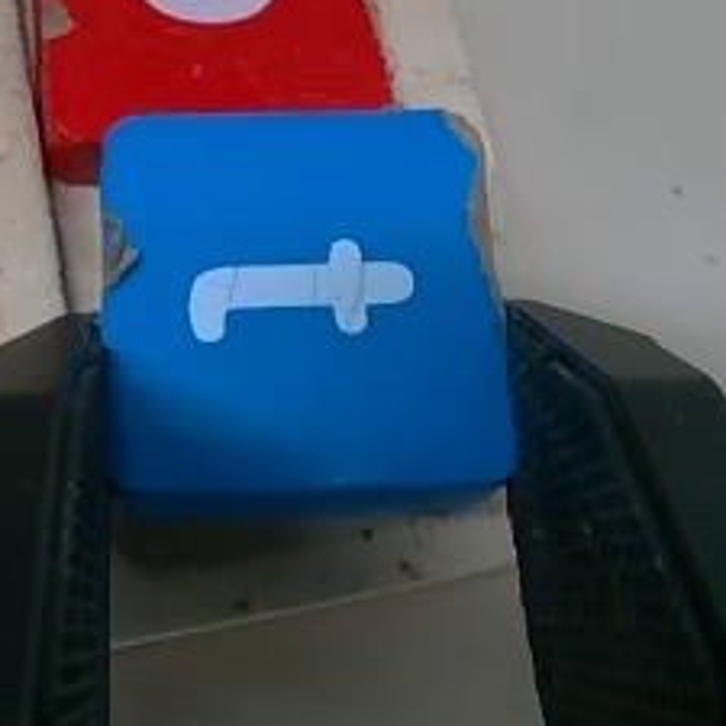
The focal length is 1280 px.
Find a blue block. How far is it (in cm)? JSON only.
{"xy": [301, 301], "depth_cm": 9.2}
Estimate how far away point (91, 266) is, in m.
0.104
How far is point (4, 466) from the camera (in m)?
0.074
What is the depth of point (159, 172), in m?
0.096
